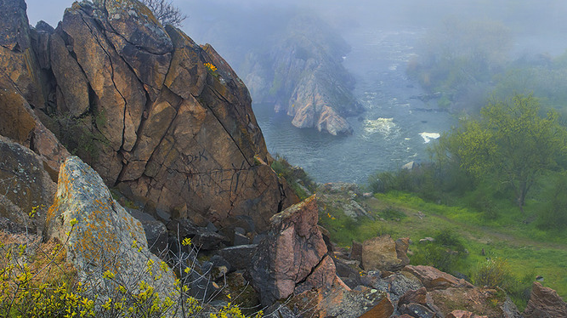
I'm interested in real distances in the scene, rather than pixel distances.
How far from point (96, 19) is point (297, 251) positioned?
596 inches

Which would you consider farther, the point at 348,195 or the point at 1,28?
the point at 348,195

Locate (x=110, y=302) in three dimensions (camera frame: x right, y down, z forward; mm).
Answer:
(-2225, 1854, 5679)

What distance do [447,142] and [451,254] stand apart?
73.5 feet

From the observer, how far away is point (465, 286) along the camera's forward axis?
21.4m

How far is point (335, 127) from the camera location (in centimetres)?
7819

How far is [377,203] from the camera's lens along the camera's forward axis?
145 ft

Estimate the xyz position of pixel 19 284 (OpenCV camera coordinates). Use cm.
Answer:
(-326, 155, 556)

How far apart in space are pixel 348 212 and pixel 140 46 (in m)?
24.1

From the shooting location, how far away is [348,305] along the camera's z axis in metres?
12.2

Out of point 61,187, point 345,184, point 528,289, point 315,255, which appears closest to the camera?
point 61,187

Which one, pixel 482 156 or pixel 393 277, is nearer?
pixel 393 277

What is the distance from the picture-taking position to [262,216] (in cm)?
2335

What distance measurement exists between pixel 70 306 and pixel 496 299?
19.8 m

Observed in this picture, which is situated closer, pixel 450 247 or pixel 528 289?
pixel 528 289

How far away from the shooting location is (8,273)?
6.88 m

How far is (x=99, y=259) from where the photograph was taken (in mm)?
7584

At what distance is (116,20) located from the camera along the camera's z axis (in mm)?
20425

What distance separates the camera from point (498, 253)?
104 feet

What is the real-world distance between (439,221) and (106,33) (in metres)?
32.7

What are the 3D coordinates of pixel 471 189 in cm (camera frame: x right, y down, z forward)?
(2153, 347, 4465)

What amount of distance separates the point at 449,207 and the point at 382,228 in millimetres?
11786

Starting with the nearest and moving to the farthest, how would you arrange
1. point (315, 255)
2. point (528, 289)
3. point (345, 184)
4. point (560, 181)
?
point (315, 255)
point (528, 289)
point (560, 181)
point (345, 184)
